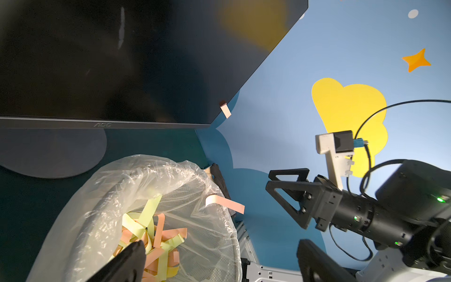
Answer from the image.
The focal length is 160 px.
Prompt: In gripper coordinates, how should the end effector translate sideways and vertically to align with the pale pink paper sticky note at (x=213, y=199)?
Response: It's 1.5 cm to the left and 10.8 cm down.

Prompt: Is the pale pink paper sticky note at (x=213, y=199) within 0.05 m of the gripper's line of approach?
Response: No

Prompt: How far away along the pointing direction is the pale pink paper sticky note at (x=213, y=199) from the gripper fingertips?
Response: I'd say 15.4 cm.

